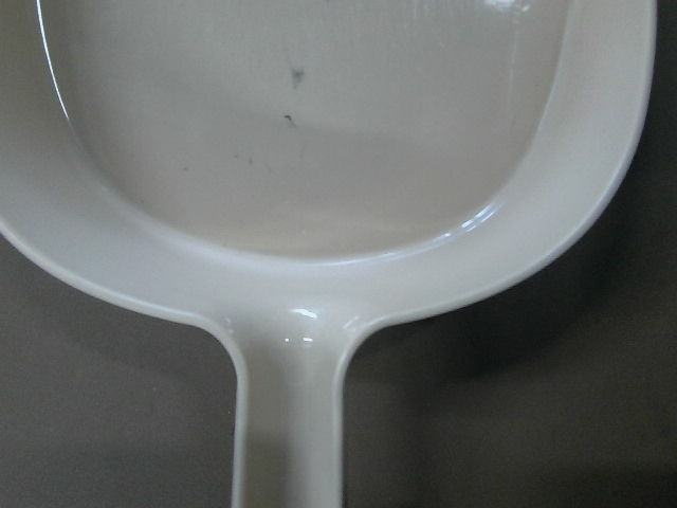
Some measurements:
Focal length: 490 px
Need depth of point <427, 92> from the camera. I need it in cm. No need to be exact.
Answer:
19 cm
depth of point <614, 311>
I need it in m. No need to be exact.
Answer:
0.20 m
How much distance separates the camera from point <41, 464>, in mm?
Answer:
196 mm
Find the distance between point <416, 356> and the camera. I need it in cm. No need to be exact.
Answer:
20 cm
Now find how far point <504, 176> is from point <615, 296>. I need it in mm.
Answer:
68 mm
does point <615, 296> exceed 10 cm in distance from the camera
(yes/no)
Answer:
yes
